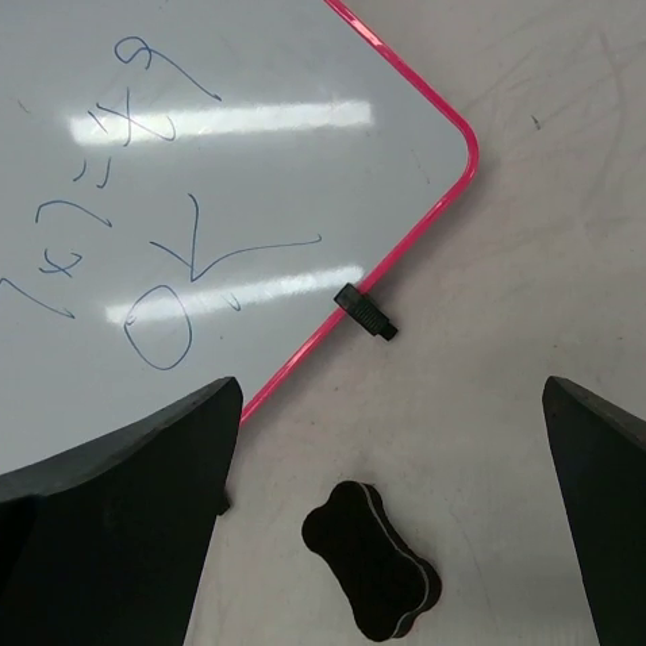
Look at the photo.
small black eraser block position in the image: (370,557)
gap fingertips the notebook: notebook not visible
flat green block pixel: no flat green block in this image
